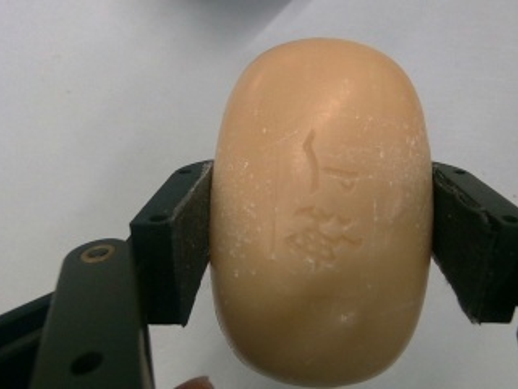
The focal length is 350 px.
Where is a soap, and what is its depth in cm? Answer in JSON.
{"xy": [321, 196], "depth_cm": 7.6}
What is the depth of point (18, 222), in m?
0.181
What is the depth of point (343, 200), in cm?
7.6
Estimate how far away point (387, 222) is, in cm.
7.9
